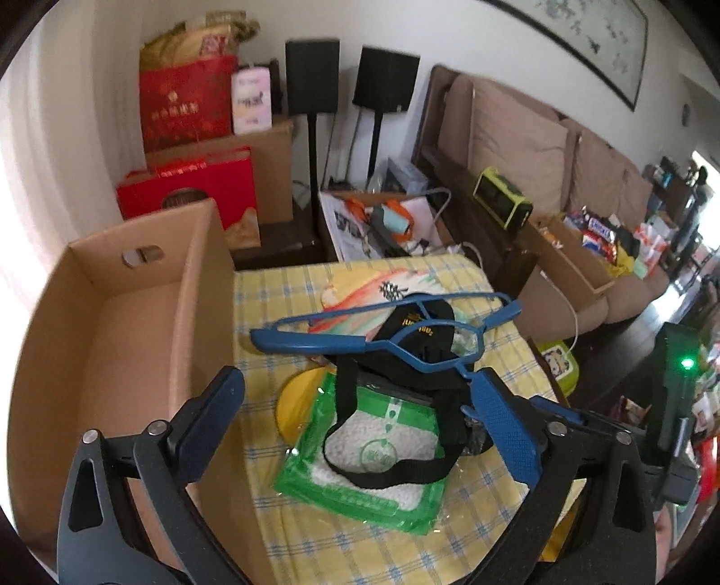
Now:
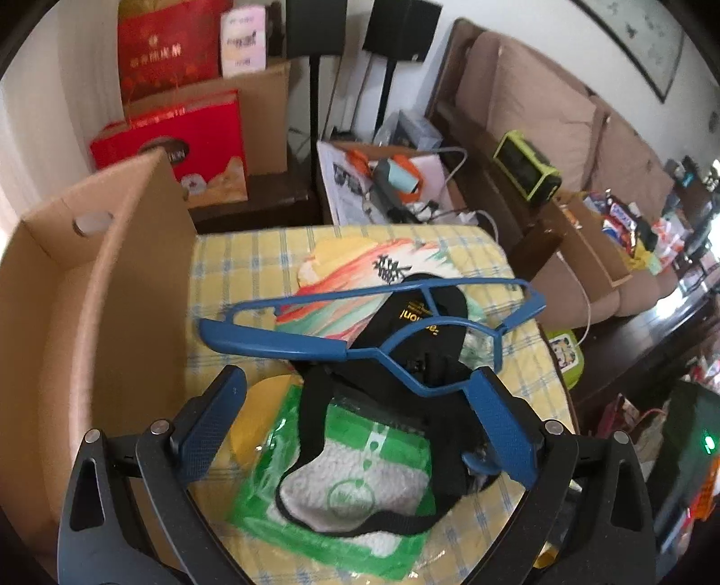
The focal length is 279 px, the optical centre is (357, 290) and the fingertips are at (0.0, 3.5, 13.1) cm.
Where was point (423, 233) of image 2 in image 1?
[415, 263]
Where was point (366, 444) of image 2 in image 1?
[386, 413]
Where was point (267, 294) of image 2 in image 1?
[299, 313]
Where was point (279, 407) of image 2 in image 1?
[316, 391]
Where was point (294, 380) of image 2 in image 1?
[328, 370]
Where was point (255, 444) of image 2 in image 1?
[298, 422]
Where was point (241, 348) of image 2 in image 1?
[288, 346]
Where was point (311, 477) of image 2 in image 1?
[346, 440]
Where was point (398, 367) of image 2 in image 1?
[405, 352]
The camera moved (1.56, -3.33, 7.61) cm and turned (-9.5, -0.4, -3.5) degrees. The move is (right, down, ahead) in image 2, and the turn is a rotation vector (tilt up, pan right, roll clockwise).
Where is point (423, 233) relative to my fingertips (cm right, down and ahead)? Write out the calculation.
Match in image 1: (415, 263)
Lens distortion: too large to triangulate
Depth ~ 31.3 cm
Right of the camera ~ 7.6 cm
Down from the camera ~ -6.6 cm
Offset = (right, down, depth) - fingertips = (7.6, -6.6, 31.3) - (0.0, 3.5, 13.1) = (7.6, -10.1, 18.2) cm
Would closing now pinch that exact spot? no
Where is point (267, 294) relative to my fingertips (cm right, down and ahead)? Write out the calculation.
Match in image 1: (299, 313)
Lens distortion: small
With the camera's turn undone = (299, 313) rotated by (9.5, 0.4, 3.5) degrees = (301, 263)
Shift in x = 301 - 267 = 34 px
Pixels from centre = 301 - 357 = -56 px
Depth = (focal length * move right - pixels from centre * move ahead) / shift = (279 * 1.56 - (-56) * 7.61) / 34 = (435.24 - (-426.16)) / 34 = 861.4 / 34 = 25.3 cm
Right of the camera ~ -8.4 cm
Down from the camera ~ 0.4 cm
Offset = (right, down, depth) - fingertips = (-8.4, 0.4, 25.3) - (0.0, 3.5, 13.1) = (-8.4, -3.1, 12.2) cm
Would closing now pinch that exact spot? no
